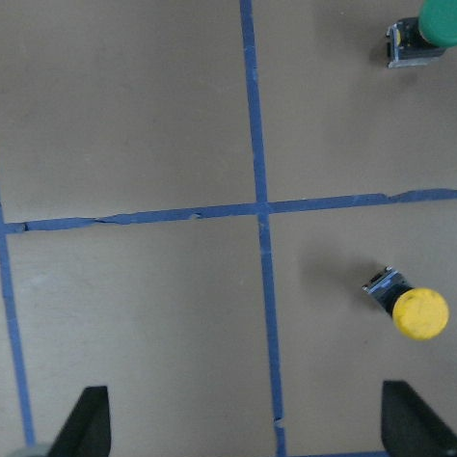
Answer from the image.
**What's the camera depth reading for the cap located at x=420, y=313 (centimeters)? Answer in JSON.**
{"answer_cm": 32.0}

**How wide is the cap located at x=420, y=313 from the gripper's point of view (centimeters)? Answer in JSON.**
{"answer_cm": 3.8}

